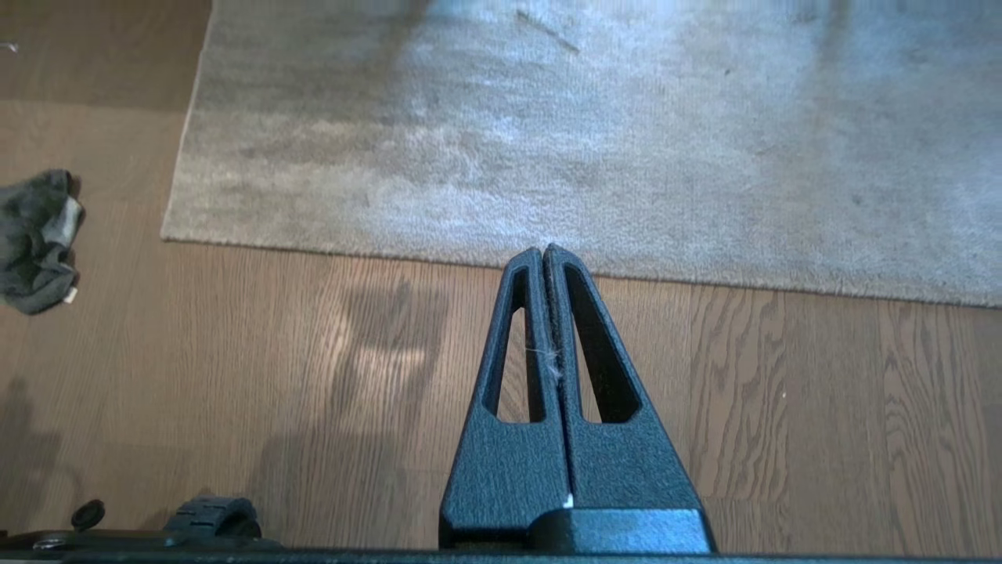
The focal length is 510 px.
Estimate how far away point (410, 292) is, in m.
0.679
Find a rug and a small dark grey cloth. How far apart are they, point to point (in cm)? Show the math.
Rug: pixel (742, 146), depth ≈ 71.0 cm
Small dark grey cloth: pixel (40, 208), depth ≈ 66.9 cm
Difference in the image plane ≈ 96.2 cm
Depth difference = 71.0 - 66.9 = 4.1 cm
Total distance = √(difference in the image plane² + depth difference²) = √(96.2² + 4.1²) = 96.3 cm
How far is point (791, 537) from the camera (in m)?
0.612
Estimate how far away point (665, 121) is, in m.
0.717
